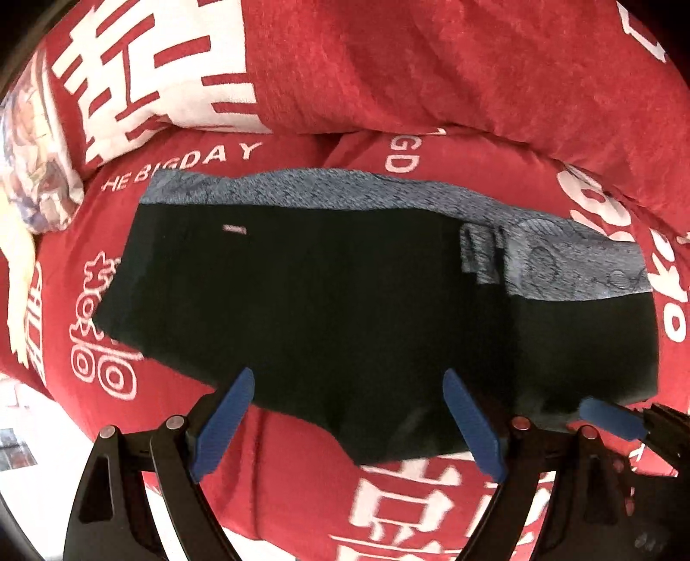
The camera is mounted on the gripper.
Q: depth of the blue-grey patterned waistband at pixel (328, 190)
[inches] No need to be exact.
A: 8 inches.
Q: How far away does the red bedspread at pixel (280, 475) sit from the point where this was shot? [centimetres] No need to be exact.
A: 19 centimetres.
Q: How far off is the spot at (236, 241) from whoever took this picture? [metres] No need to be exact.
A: 0.22 metres.
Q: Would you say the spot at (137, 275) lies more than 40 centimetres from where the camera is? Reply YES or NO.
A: NO.
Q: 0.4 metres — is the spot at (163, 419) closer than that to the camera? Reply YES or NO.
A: YES.
